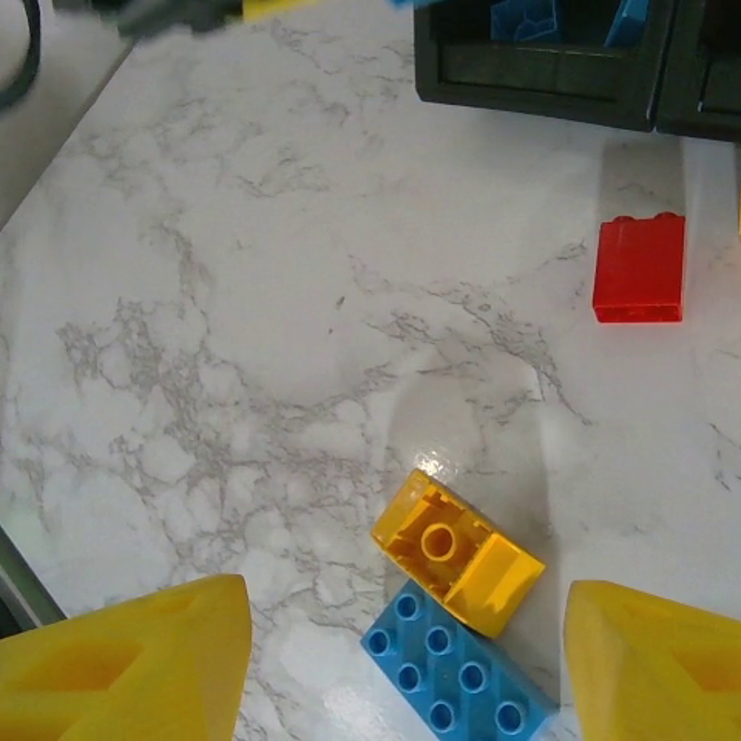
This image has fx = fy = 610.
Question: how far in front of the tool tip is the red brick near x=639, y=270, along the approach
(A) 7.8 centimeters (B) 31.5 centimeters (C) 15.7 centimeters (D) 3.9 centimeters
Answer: C

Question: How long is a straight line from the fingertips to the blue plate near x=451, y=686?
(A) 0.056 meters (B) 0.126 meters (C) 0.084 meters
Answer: B

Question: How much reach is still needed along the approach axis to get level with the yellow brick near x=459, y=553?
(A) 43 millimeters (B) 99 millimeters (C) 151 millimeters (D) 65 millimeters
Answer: B

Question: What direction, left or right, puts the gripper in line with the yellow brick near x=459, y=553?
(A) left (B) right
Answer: B

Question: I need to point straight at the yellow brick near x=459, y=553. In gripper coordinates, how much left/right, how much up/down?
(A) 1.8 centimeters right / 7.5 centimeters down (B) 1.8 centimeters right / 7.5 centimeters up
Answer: A

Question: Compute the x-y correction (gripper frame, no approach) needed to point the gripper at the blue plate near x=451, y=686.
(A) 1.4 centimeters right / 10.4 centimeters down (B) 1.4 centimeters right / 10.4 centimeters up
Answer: A

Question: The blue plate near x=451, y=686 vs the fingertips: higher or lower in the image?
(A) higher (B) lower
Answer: B

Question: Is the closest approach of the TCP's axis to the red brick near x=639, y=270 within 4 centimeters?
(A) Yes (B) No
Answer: B

